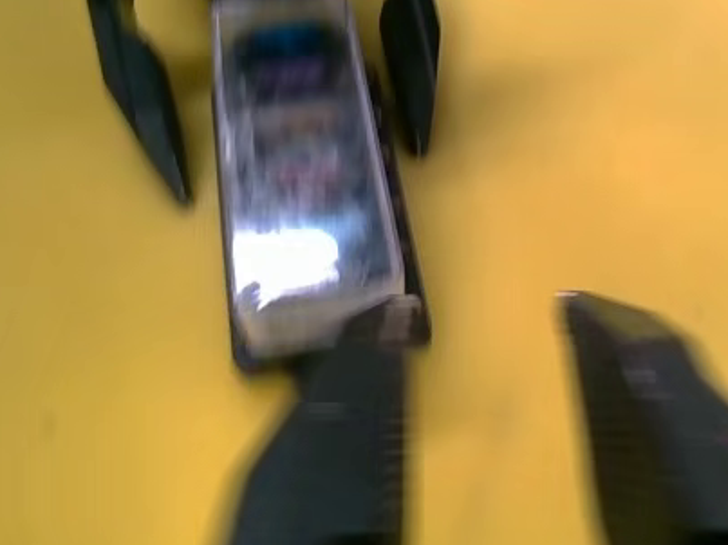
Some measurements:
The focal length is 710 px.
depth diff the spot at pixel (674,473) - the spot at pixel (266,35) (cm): -15.0
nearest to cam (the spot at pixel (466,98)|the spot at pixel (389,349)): spot at pixel (389,349)
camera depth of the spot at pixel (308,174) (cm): 19.4
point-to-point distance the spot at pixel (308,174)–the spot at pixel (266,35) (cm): 5.1
